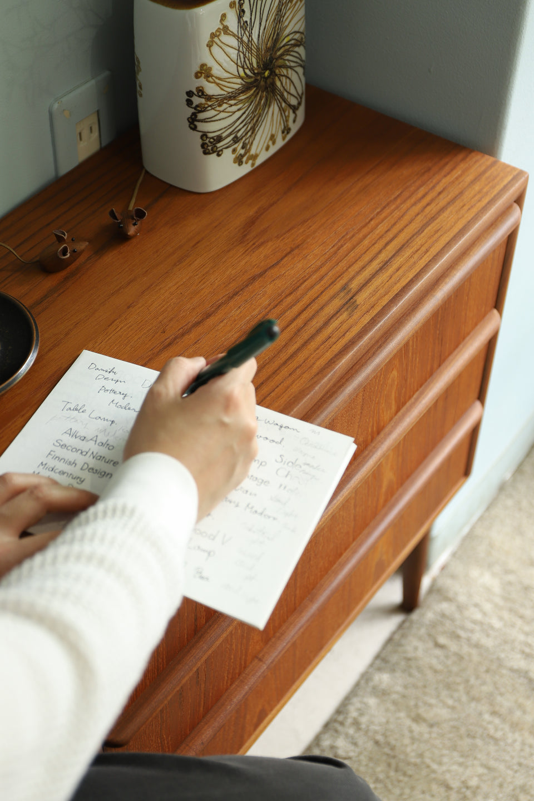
The small wooden mouse figurine at (61,252) lies at roughly 106.6 centimeters from the camera.
As the crow flies, the green pen at (238,353) to the electrical wall outlet at (82,122) is 42.6 centimeters.
Of the spot at pixel (158,199) and the green pen at (238,353), the one sitting further away is the spot at pixel (158,199).
Relative to the camera, the spot at pixel (143,305) sits at a depth of 105.0 centimeters.
In this photo, of the spot at pixel (380,323) and the electrical wall outlet at (82,122), the one closer to the camera is the spot at pixel (380,323).
The spot at pixel (86,662) has a depth from the camera of 76.6 centimeters.
The straight-line distance between the small wooden mouse figurine at (61,252) and the spot at pixel (158,199) is 13.3 centimeters.
